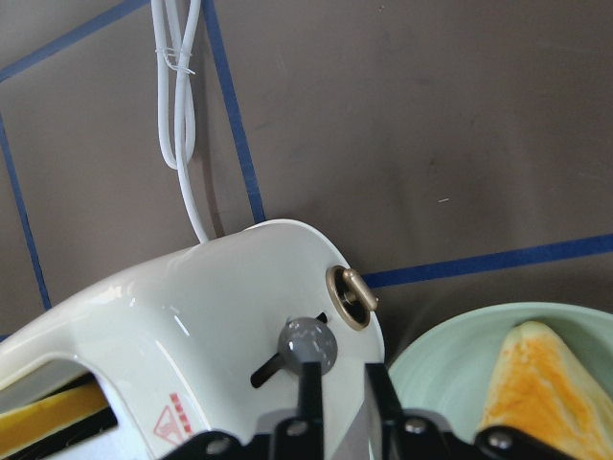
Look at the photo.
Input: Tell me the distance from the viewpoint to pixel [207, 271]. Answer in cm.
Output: ~18.4 cm.
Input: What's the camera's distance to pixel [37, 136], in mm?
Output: ~392 mm.
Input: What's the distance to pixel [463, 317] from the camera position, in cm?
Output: ~24.9 cm.
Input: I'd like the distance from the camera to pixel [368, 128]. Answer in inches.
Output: ~11.0 in.
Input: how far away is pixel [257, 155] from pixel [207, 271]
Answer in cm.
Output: ~14.6 cm.
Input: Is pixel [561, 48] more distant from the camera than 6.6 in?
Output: Yes.
